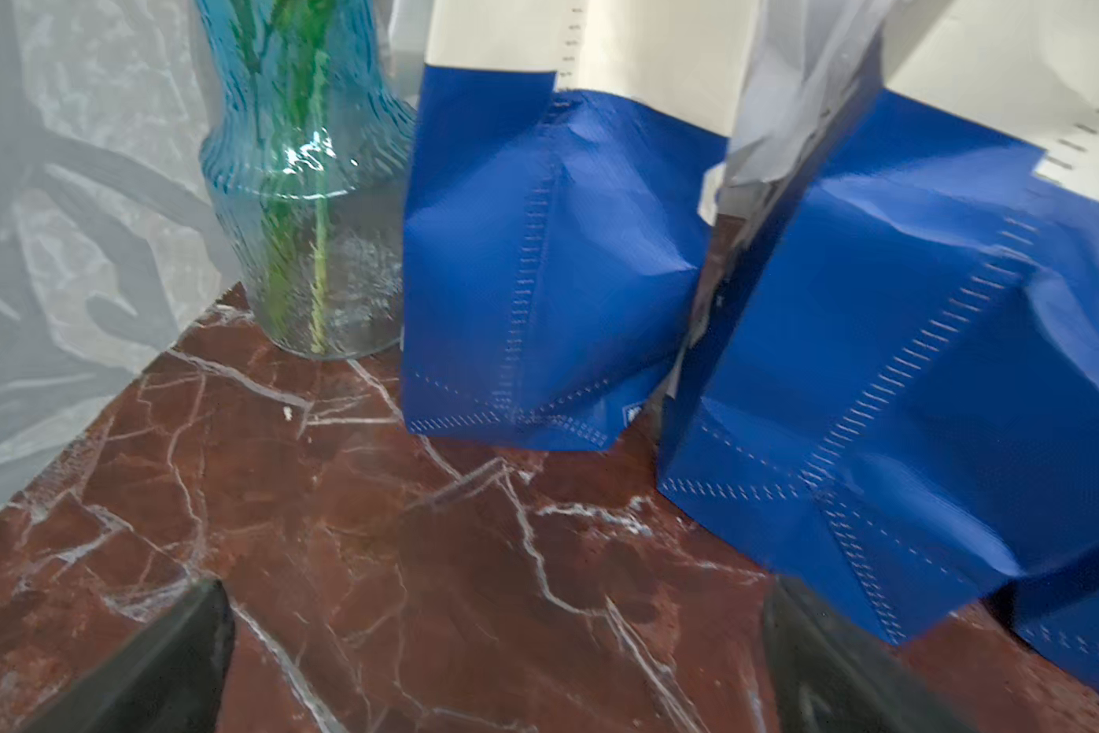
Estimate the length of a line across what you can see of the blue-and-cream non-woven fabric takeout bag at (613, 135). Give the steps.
Actual size: about 9.1 cm
Edges: (419, 106), (725, 153)
Apparent size = sqrt((725 - 419)^2 + (153 - 106)^2) = 310 px
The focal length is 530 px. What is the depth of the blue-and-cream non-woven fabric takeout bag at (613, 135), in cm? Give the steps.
Distance from the camera = focal length * actual size / apparent size = 530 * 9.1 / 310 = 15.6 cm
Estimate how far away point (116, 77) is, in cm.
31.3
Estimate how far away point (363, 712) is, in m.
0.202
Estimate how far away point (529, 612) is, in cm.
22.8
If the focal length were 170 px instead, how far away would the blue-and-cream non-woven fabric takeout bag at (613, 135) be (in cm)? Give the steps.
Distance from the camera = focal length * actual size / apparent size = 170 * 9.1 / 310 = 5.0 cm
